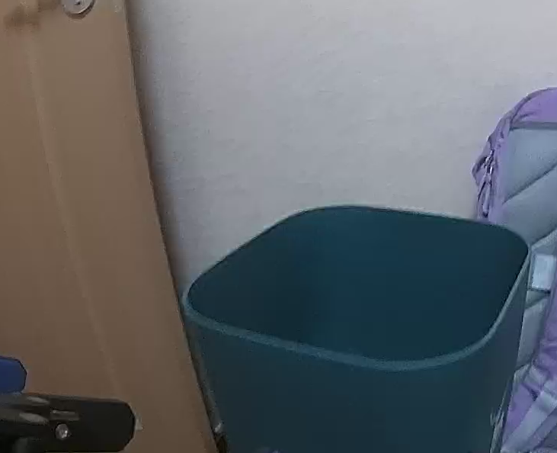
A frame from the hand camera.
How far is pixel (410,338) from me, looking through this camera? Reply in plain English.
Roughly 53.2 cm.
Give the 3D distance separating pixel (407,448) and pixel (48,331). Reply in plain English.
My estimate is 79.5 cm.
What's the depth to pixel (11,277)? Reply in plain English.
91.0 cm, roughly.
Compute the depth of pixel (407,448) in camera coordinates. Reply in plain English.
I'd say 31.4 cm.
